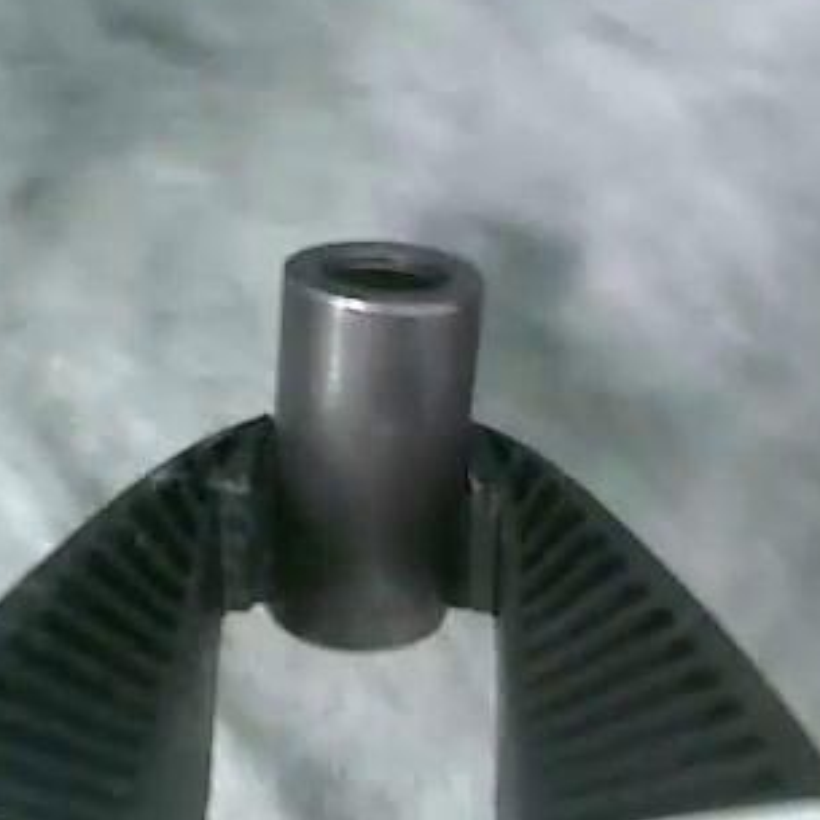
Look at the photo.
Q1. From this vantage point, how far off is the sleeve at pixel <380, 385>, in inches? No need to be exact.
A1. 4 in

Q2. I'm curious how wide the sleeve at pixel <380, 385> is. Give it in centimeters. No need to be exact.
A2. 2 cm

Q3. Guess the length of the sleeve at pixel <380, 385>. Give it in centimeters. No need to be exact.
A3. 4 cm

